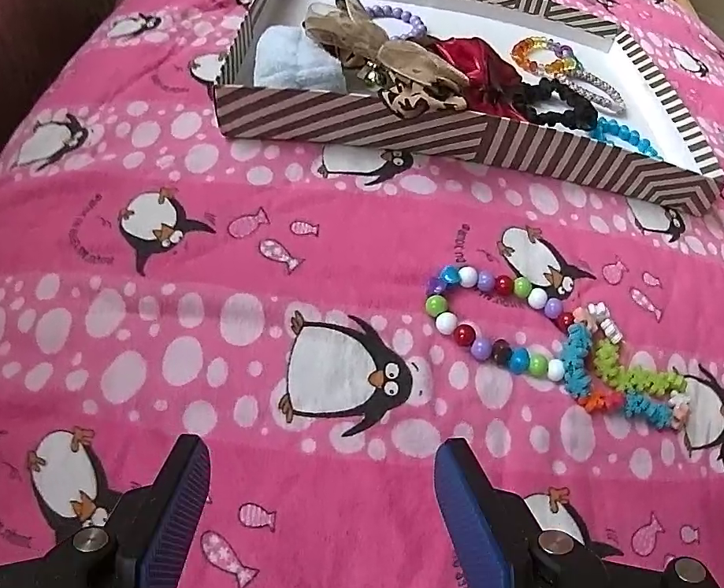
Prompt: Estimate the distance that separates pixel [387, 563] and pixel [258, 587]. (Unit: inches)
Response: 1.8 inches

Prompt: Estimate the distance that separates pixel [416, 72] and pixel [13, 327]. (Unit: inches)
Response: 9.0 inches

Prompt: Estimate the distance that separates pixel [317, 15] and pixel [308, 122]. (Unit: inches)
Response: 3.1 inches

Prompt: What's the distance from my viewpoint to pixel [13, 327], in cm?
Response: 17.8 centimetres

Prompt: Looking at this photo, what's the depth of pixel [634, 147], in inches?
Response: 12.1 inches

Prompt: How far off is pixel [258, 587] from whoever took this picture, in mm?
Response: 141 millimetres

